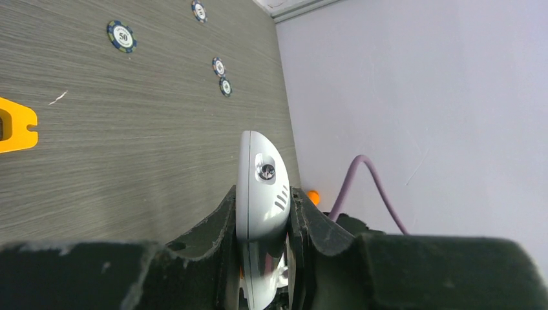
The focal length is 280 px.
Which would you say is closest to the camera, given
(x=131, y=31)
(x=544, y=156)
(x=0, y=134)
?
(x=0, y=134)

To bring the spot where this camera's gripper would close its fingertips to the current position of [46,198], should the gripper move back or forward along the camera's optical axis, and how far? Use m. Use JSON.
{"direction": "forward", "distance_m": 0.106}

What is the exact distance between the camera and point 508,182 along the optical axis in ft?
2.324

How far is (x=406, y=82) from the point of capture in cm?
78.5

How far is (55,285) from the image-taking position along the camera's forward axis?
0.099 ft

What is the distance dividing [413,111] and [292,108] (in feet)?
1.184

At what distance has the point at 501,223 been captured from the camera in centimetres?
72.1

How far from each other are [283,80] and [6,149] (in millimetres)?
745

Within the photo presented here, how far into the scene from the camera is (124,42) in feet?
1.175

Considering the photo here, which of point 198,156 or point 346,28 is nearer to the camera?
point 198,156

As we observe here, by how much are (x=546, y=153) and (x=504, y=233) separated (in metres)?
0.223

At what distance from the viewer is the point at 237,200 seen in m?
0.094

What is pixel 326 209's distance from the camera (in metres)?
0.907

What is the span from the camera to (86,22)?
1.034 feet

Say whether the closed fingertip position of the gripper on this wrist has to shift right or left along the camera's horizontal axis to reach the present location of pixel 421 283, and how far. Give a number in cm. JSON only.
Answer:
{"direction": "right", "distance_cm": 2.0}

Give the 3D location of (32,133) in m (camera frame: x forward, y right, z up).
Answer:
(0.240, -0.210, 0.019)

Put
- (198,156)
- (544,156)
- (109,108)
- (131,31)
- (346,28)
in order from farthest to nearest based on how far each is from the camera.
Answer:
(346,28), (544,156), (198,156), (131,31), (109,108)

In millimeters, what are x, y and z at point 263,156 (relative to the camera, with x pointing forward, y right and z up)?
(101, -4, 0)

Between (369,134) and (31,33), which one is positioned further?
(369,134)

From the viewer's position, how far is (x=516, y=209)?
706 mm

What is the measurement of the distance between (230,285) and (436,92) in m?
0.839

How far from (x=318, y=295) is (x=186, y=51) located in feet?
1.590

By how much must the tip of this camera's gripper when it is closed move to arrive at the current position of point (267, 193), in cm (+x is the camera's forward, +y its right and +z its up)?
(-5.5, 0.1, 0.6)

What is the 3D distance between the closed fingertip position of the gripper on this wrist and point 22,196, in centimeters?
23.4

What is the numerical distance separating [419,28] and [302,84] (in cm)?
36.2

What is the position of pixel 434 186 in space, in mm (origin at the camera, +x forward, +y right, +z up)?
(776, 449, -86)

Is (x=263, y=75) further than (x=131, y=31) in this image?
Yes
